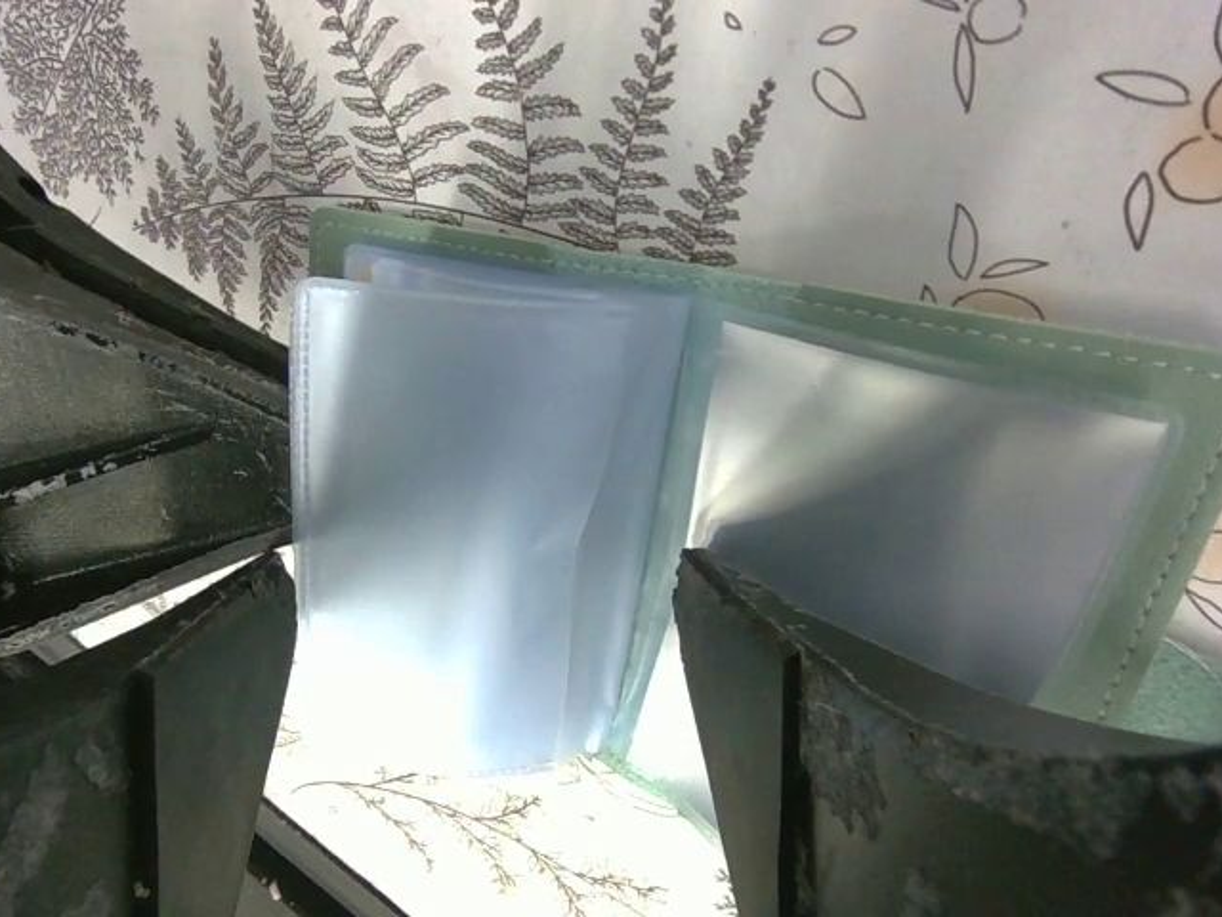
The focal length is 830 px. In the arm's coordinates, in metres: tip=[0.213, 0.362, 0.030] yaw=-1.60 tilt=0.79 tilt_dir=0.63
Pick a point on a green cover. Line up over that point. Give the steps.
Green cover: at (1203, 390)
Spot straight below the gripper: (484, 569)
Gap right in the picture ≈ 0.098 m
Gap up in the picture ≈ 0.038 m
Picture right, in the arm's axes = (cos(yaw), sin(yaw)) = (cos(-1.60), sin(-1.60)) = (-0.029, -1.000)
Picture up, in the arm's axes = (-sin(yaw), cos(yaw)) = (1.000, -0.029)
Move = gap right * picture right + gap up * picture up = 0.098 * (-0.029, -1.000) + 0.038 * (1.000, -0.029) = (0.035, -0.099) m
New position = tip + move = (0.213, 0.362) + (0.035, -0.099) = (0.248, 0.263) m
Distance to move = sqrt(0.035^2 + (-0.099)^2) = 0.105 m
Lined up before moving (within 0.02 m)? 0.105 >= 0.02, so no
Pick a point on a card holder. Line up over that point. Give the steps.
Card holder: at (955, 469)
Spot straight below the gripper: (484, 569)
Gap right in the picture ≈ 0.070 m
Gap up in the picture ≈ 0.025 m
Picture right, in the arm's axes = (cos(yaw), sin(yaw)) = (cos(-1.60), sin(-1.60)) = (-0.029, -1.000)
Picture up, in the arm's axes = (-sin(yaw), cos(yaw)) = (1.000, -0.029)
Move = gap right * picture right + gap up * picture up = 0.070 * (-0.029, -1.000) + 0.025 * (1.000, -0.029) = (0.023, -0.071) m
New position = tip + move = (0.213, 0.362) + (0.023, -0.071) = (0.236, 0.291) m
Distance to move = sqrt(0.023^2 + (-0.071)^2) = 0.075 m
Lined up before moving (within 0.02 m)? 0.075 >= 0.02, so no
